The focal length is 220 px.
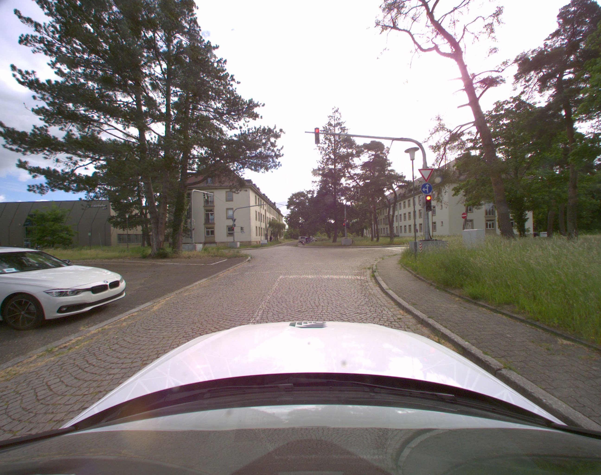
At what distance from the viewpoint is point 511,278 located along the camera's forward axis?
4.66 m

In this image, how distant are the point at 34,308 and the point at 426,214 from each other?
60.7 m

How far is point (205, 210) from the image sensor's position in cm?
4550

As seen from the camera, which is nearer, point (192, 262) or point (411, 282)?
point (411, 282)

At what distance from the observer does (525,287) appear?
13.5 ft

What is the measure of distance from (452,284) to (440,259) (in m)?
1.58

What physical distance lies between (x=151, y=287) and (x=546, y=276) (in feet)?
33.2

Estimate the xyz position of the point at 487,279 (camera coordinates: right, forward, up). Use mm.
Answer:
(3831, 4727, -892)

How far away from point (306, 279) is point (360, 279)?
6.56ft

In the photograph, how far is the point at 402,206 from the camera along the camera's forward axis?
66.7 meters

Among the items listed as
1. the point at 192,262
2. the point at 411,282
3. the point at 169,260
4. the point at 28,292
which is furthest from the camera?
the point at 169,260

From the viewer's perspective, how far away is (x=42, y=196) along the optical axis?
542 inches

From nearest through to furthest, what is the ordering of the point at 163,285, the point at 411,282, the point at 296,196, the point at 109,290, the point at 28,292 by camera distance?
the point at 28,292 → the point at 109,290 → the point at 411,282 → the point at 163,285 → the point at 296,196

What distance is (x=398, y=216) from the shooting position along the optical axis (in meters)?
70.3

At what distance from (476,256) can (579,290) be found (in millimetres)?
2956

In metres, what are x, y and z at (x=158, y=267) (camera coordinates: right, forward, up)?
(-7.97, 12.23, -1.70)

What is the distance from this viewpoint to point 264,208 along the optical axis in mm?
61003

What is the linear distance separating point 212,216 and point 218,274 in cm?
4446

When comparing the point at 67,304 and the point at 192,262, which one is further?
the point at 192,262

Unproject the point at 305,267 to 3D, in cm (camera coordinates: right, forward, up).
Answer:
(4, 1113, -154)

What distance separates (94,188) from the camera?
11751mm

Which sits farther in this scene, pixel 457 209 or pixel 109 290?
pixel 457 209

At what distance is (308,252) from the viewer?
22.5 m
